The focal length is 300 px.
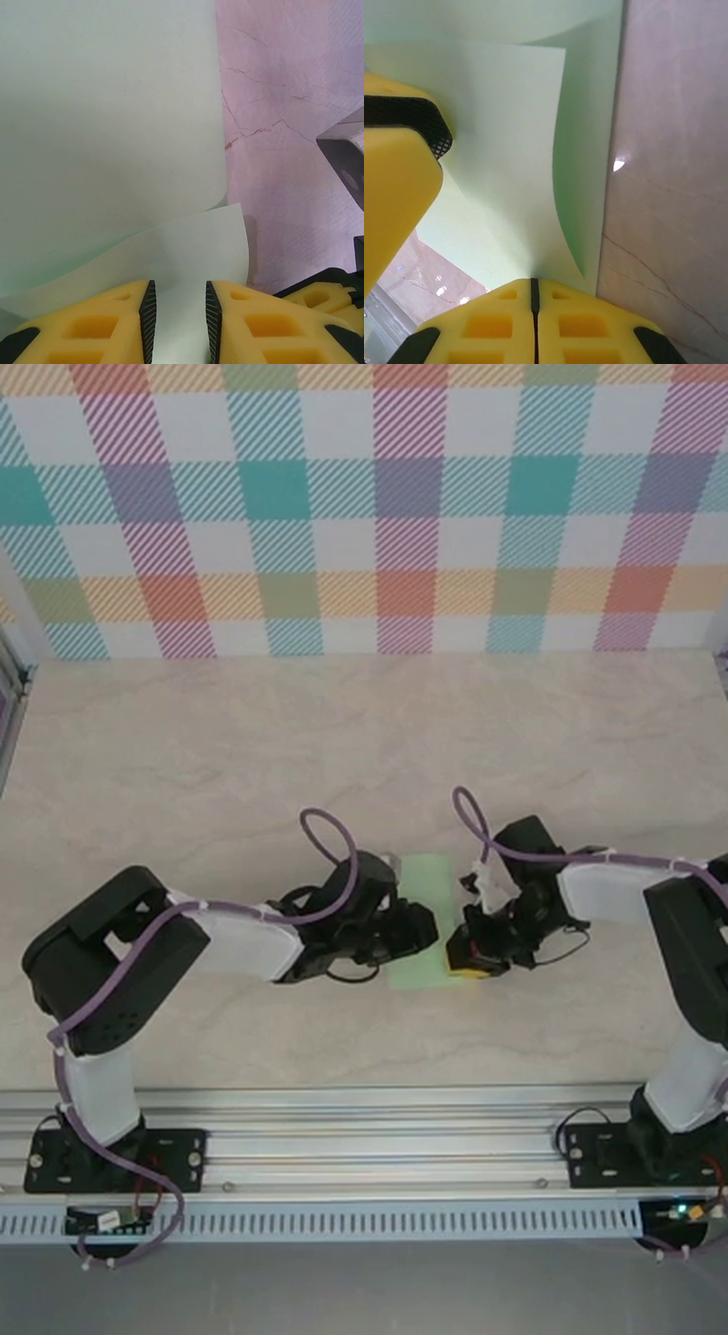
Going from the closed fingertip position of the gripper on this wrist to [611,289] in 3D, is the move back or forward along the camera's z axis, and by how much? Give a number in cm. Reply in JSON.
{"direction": "back", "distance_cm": 1.8}

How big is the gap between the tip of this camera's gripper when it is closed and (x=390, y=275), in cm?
17.1

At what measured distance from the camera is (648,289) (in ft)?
0.220

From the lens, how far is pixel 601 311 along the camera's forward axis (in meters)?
0.069

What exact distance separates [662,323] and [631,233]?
0.024 meters

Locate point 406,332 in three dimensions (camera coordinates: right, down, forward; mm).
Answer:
(-129, 139, 267)

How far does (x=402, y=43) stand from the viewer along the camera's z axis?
7.6cm

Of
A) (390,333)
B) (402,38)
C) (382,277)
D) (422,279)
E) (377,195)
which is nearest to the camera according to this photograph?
(377,195)

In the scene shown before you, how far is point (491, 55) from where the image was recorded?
6.1cm

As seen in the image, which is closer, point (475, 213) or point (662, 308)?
point (662, 308)

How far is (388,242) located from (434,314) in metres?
0.149

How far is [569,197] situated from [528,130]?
1.8cm

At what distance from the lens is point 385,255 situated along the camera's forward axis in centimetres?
5.7

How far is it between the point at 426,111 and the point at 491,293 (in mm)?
51

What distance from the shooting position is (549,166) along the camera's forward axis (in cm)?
6.4

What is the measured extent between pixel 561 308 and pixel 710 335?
31mm

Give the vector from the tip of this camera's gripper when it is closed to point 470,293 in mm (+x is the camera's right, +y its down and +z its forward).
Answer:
(-31, 15, 40)

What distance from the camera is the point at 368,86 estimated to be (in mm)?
78

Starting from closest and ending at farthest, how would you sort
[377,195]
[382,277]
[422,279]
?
[377,195], [422,279], [382,277]

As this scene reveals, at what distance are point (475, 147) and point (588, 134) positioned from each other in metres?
0.032

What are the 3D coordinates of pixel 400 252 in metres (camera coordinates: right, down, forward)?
(-0.087, 0.042, 0.174)

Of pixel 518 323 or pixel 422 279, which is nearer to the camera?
pixel 518 323

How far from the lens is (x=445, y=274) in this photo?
142 millimetres

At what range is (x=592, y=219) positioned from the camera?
2.69 inches

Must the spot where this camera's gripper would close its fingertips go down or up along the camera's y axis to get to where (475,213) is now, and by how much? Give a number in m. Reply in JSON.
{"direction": "up", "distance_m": 0.025}

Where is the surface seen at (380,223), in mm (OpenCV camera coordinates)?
(-32, 8, 55)

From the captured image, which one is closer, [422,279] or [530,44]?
[530,44]
